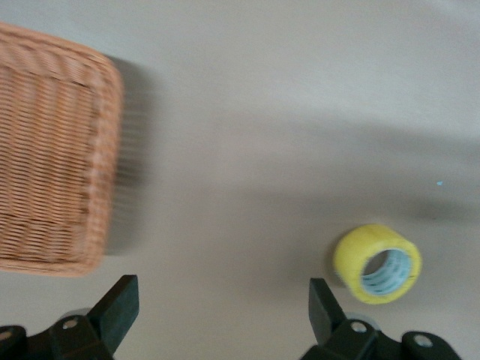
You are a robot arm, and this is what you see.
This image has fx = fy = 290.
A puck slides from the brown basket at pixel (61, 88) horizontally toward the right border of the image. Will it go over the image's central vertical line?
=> Yes
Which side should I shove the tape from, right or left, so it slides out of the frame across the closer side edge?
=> Left
